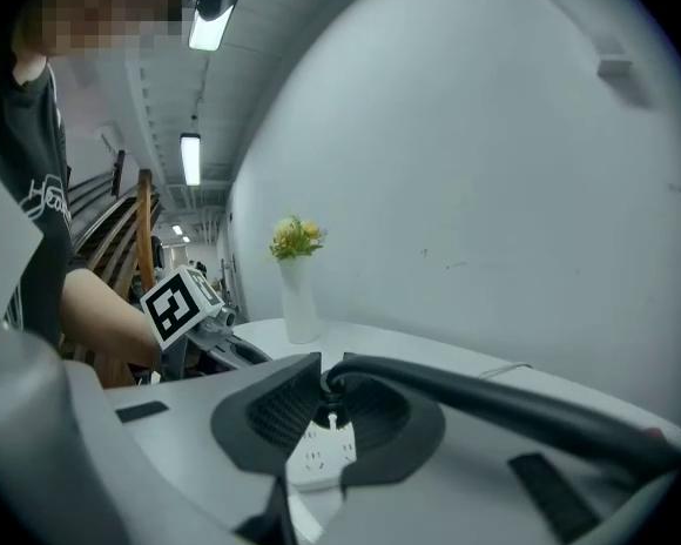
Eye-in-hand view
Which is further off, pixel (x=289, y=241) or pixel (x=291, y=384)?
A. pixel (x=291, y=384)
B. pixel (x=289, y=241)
B
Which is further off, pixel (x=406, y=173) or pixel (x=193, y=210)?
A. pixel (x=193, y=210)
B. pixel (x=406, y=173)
A
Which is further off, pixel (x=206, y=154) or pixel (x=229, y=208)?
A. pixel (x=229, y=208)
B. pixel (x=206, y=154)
A
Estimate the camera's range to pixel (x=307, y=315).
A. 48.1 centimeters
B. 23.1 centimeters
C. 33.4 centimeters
A
